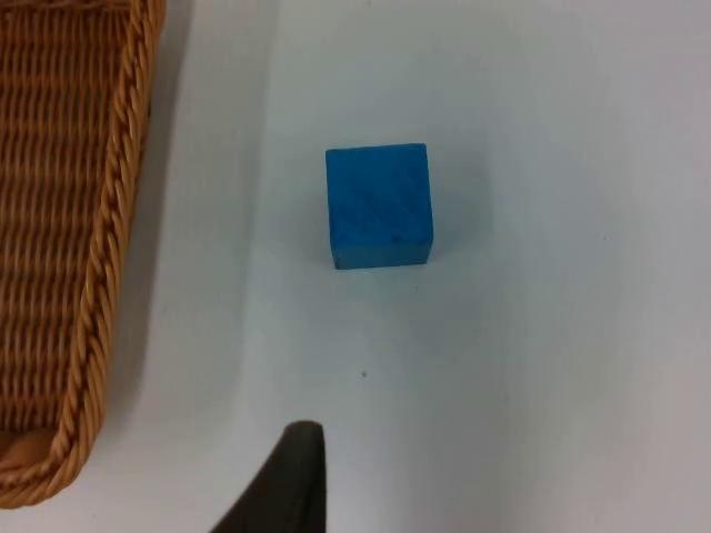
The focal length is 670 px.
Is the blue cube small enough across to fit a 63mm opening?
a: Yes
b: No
a: Yes
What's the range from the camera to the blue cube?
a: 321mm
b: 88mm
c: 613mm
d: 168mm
a: 321mm
